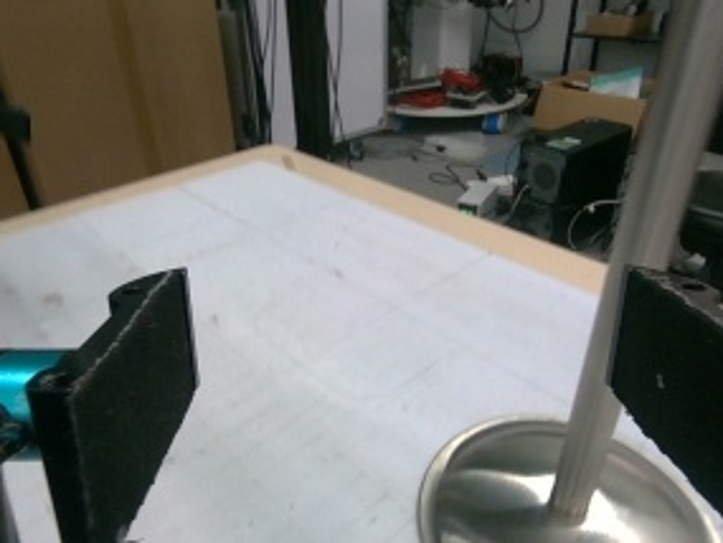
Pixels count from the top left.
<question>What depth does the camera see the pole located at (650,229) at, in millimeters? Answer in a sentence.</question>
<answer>The camera sees the pole located at (650,229) at a depth of 190 millimetres.</answer>
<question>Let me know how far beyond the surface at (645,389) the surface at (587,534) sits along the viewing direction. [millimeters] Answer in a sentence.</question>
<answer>The depth gap between the surface at (645,389) and the farther surface at (587,534) is 172 millimetres.</answer>
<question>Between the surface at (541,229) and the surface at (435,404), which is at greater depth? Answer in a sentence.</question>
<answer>Comparing the surface at (435,404) and the surface at (541,229), the more distant object is the surface at (541,229).</answer>
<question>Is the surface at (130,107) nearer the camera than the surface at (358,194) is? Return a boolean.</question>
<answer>False</answer>
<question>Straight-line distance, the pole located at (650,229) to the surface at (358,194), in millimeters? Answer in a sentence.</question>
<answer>A string stretched from the pole located at (650,229) to the surface at (358,194) would measure 507 millimetres.</answer>
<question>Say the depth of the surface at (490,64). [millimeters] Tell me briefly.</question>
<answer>The camera depth at the surface at (490,64) is 3300 millimetres.</answer>
